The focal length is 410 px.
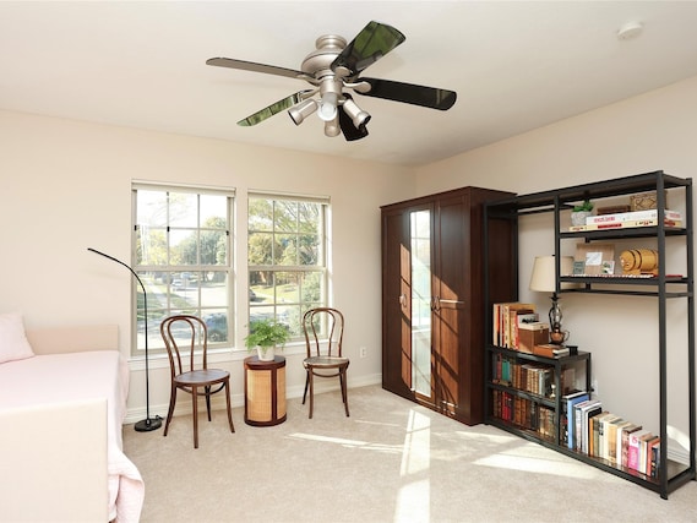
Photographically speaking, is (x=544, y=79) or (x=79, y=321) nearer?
(x=544, y=79)

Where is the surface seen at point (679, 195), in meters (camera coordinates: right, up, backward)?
(2.21, 0.44, -2.86)

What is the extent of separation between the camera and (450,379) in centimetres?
369

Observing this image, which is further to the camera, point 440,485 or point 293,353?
point 293,353

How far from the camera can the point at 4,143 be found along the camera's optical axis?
3.11 meters

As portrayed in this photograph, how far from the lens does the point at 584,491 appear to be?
8.13 feet

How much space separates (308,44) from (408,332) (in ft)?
9.45

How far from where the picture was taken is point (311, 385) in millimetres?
3576

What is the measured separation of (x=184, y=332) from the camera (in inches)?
153

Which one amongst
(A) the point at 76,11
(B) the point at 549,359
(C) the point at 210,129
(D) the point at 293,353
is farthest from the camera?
(D) the point at 293,353

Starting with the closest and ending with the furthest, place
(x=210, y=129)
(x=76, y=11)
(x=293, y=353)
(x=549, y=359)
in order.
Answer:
(x=76, y=11)
(x=549, y=359)
(x=210, y=129)
(x=293, y=353)

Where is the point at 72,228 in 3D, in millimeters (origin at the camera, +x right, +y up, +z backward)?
(-2283, 274, -3337)

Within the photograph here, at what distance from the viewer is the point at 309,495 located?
2.40 metres

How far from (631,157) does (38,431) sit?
3905 millimetres

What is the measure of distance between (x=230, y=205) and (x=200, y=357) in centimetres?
150

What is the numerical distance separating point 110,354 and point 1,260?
1.12 metres

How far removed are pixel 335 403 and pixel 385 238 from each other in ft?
5.97

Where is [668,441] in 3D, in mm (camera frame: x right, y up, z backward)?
(2162, -1220, -2887)

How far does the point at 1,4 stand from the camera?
74.0 inches

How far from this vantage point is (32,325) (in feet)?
10.4

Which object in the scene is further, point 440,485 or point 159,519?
point 440,485

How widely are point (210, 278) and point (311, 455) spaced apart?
1.95 m

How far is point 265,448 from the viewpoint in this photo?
3004 mm
